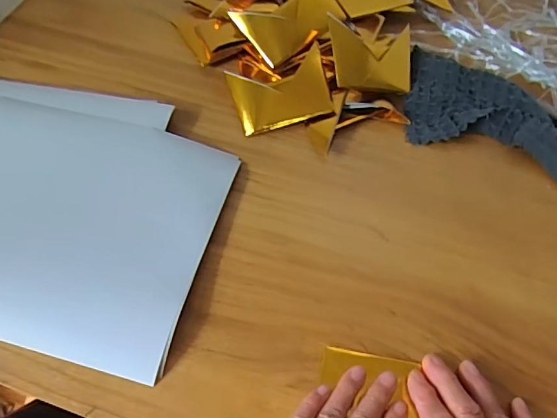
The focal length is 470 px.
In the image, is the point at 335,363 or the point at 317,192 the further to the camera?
the point at 317,192

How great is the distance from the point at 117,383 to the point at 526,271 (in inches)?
13.47

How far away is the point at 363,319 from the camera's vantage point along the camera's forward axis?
0.38 meters

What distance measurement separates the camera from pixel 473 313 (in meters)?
0.38

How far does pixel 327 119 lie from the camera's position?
0.48 meters

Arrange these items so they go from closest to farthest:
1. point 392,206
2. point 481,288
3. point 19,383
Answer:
point 19,383 < point 481,288 < point 392,206

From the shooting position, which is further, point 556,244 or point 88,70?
point 88,70

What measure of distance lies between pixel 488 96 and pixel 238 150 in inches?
10.54

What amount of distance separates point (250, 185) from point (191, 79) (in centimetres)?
15.7

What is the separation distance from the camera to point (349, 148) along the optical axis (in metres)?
0.47

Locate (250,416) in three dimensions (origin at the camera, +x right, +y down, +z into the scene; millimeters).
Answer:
(-20, 149, 340)

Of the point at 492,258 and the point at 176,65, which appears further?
the point at 176,65

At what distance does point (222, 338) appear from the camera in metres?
0.37

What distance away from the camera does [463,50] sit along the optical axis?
1.746 ft

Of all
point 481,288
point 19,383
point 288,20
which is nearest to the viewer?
point 19,383

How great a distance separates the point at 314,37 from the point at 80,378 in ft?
1.24

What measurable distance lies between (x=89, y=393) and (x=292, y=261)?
0.18 meters

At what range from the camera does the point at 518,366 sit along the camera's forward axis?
36.2 cm

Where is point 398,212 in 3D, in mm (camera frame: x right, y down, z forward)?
(112, 3, 434)

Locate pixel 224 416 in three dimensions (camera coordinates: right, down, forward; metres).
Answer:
(-0.039, 0.150, 0.341)

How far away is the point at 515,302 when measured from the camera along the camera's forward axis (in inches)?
15.12

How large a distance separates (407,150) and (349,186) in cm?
7.3

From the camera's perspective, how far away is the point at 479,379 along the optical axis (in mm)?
343
